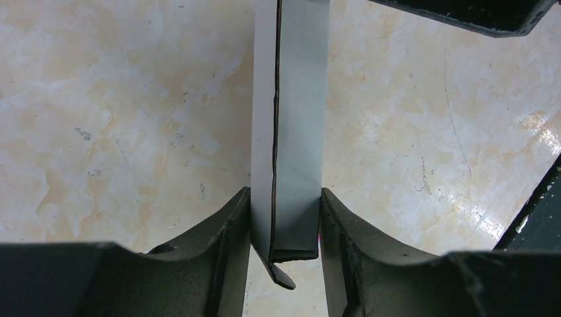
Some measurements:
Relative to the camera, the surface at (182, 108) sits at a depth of 18.9 centimeters.
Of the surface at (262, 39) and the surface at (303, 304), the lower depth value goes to the surface at (262, 39).
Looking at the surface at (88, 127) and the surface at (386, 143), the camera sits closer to the surface at (88, 127).
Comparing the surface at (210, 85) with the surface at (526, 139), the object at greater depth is the surface at (526, 139).
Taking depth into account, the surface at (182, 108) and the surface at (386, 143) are 15.0 centimeters apart.
